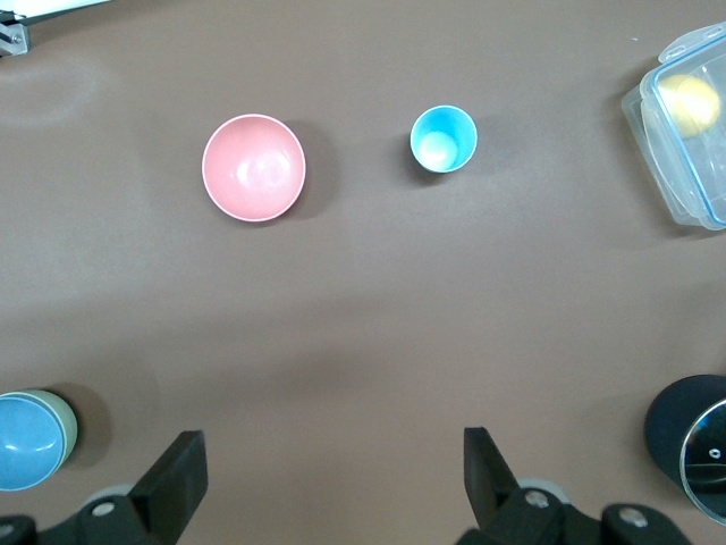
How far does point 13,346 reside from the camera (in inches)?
26.00

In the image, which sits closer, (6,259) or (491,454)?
(491,454)

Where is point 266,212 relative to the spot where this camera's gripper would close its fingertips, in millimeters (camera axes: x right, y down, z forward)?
(-123, -142, 426)

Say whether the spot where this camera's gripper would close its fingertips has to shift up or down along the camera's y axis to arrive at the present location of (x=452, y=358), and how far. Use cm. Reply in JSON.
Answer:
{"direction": "down", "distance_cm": 5.7}

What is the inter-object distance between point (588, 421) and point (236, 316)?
1.690 feet

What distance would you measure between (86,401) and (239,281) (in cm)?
30.8

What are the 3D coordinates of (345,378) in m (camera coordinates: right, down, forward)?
(-0.029, 0.148, 0.625)

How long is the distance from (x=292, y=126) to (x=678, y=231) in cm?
53.2

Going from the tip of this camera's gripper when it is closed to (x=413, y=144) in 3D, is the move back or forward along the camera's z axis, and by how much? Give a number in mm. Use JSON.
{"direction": "forward", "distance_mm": 367}

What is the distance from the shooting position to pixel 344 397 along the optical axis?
0.628m

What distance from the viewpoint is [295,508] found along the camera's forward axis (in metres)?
0.650

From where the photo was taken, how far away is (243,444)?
647 mm

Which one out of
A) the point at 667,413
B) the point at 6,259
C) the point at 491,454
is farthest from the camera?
the point at 6,259

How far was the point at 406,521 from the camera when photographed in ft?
2.094

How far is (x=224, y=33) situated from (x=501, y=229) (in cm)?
46.2

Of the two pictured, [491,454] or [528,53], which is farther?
[528,53]

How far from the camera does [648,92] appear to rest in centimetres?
50.4

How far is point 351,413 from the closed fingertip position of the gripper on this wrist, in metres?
0.486

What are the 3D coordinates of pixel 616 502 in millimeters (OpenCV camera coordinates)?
(354, 321, 612)

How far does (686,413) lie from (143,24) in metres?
0.872

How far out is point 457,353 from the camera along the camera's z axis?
609 mm

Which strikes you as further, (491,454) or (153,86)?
(153,86)

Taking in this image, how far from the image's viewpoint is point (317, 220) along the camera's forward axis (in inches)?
23.90

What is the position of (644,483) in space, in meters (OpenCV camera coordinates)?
(0.390, 0.291, 0.607)

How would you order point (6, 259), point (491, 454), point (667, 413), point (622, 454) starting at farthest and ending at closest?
point (6, 259) → point (622, 454) → point (667, 413) → point (491, 454)

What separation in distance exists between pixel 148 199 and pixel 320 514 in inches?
20.67

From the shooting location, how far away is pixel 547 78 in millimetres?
565
